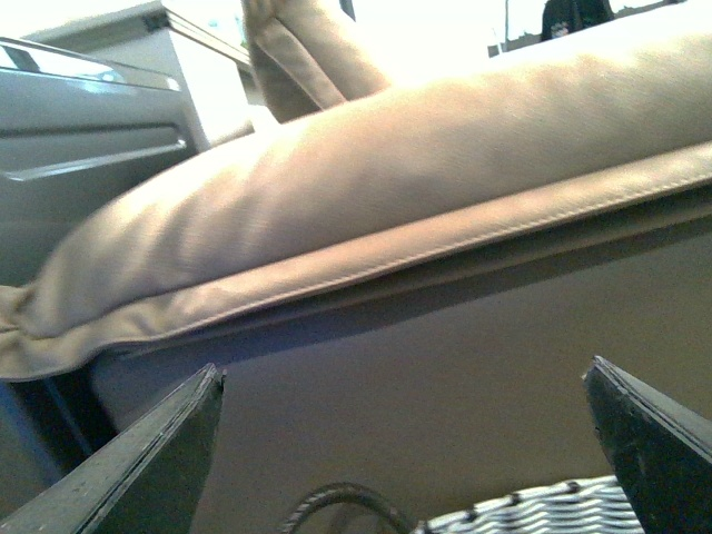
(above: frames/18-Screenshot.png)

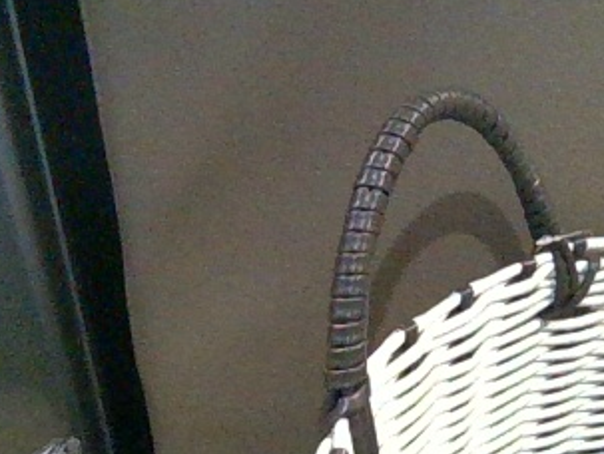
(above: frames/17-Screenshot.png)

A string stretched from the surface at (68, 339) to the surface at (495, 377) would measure twenty centimetres.
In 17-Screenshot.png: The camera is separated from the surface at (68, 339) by thirty-eight centimetres.
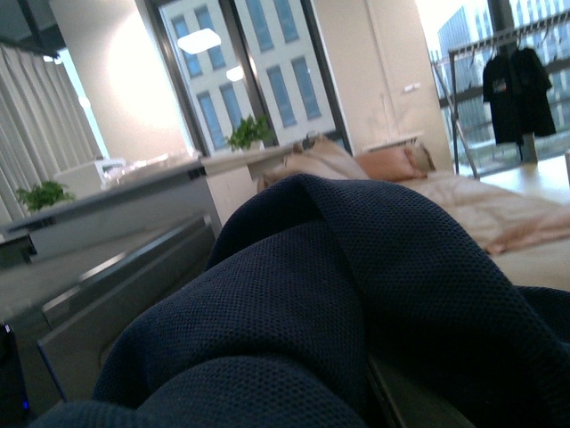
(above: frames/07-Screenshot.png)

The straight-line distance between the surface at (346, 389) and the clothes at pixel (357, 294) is two centimetres.
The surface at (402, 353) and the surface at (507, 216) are one hundred seven centimetres apart.
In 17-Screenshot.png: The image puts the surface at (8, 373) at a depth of thirty-nine centimetres.
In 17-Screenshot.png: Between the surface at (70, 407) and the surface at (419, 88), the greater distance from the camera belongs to the surface at (70, 407).
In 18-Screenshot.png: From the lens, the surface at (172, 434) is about eight centimetres away.
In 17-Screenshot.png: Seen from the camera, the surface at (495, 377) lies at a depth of thirty-three centimetres.
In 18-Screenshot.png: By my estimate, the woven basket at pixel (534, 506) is thirty-three centimetres from the camera.
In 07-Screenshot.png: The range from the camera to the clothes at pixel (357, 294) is eight centimetres.
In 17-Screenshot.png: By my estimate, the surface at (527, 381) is thirty-five centimetres from the camera.
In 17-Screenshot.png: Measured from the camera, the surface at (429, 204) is thirty-six centimetres away.
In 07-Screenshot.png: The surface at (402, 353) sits seven centimetres from the camera.
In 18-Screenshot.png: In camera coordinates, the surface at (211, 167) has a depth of twenty-nine centimetres.
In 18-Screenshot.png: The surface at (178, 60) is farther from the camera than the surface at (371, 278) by fifty-four centimetres.
